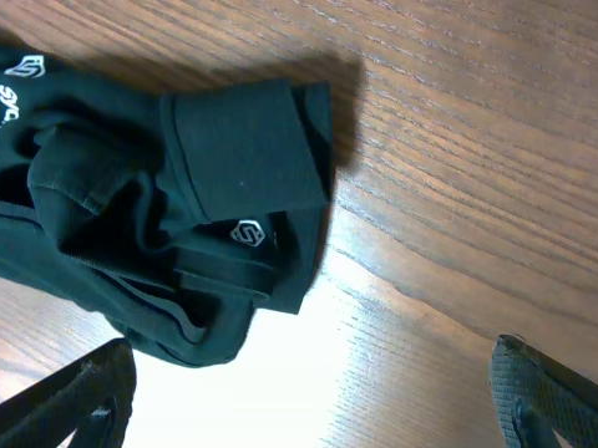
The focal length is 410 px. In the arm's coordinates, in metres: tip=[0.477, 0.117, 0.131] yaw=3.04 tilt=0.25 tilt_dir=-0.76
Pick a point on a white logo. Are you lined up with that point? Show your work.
White logo: pixel (247, 234)
Spot straight below the gripper: (359, 216)
Gap right in the picture: about -0.059 m
Gap up in the picture: about -0.007 m
Picture right, in the arm's axes = (cos(yaw), sin(yaw)) = (cos(3.04), sin(3.04)) = (-0.995, 0.101)
Picture up, in the arm's axes = (-sin(yaw), cos(yaw)) = (-0.101, -0.995)
Move = gap right * picture right + gap up * picture up = -0.059 * (-0.995, 0.101) + (-0.007) * (-0.101, -0.995) = (0.059, 0.001) m
New position = tip + move = (0.477, 0.117) + (0.059, 0.001) = (0.536, 0.118) m
Distance to move = sqrt(0.059^2 + 0.001^2) = 0.059 m
Lined up (within 0.02 m)? 0.059 >= 0.02, so no
